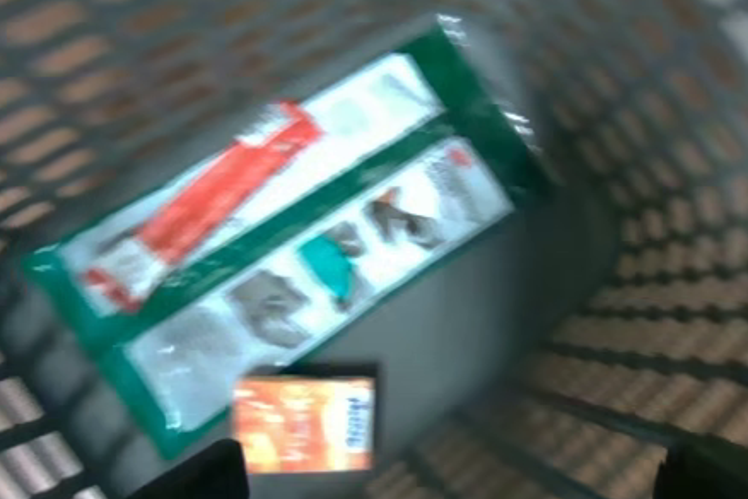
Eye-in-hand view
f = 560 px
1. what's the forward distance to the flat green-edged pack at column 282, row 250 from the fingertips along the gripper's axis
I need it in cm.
Something like 23.9 cm.
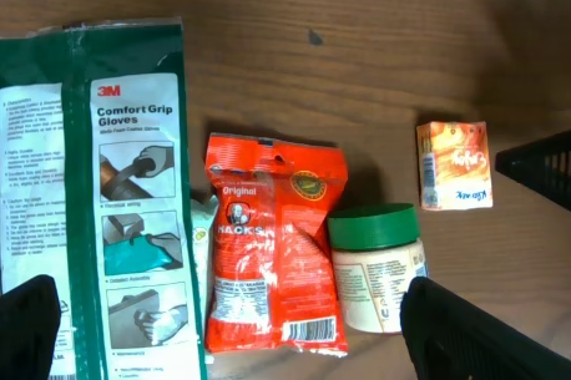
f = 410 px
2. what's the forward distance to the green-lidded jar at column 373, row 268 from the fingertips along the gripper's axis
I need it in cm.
Something like 14.6 cm.
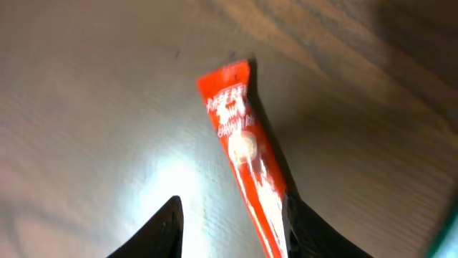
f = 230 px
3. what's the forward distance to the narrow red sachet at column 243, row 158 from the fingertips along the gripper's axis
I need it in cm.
Something like 4.7 cm.
